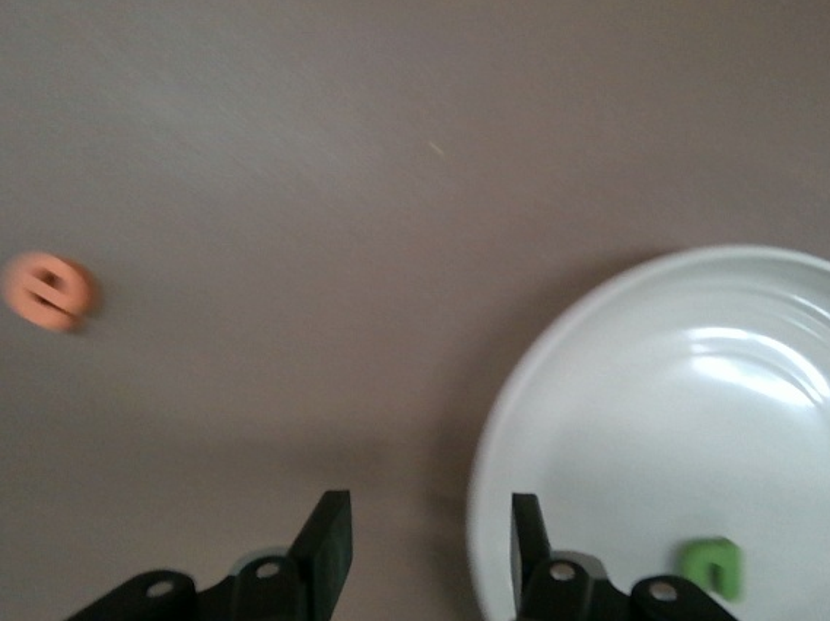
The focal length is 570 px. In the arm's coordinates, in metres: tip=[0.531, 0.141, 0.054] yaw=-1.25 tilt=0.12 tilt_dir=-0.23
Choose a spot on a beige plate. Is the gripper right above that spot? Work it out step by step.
Beige plate: pixel (759, 407)
Where the gripper would land: (432, 468)
Offset right in the image: about 0.131 m
Offset up in the image: about 0.022 m
Image right, in the arm's axes = (cos(yaw), sin(yaw)) = (cos(-1.25), sin(-1.25)) = (0.315, -0.949)
Image up, in the arm's axes = (-sin(yaw), cos(yaw)) = (0.949, 0.315)
Move = offset right * image right + offset up * image up = 0.131 * (0.315, -0.949) + 0.022 * (0.949, 0.315) = (0.062, -0.117) m
Target = tip + move = (0.531, 0.141) + (0.062, -0.117) = (0.593, 0.024) m
Length of the move = sqrt(0.062^2 + (-0.117)^2) = 0.132 m
Lined up (within 0.02 m)? 0.132 >= 0.02, so no
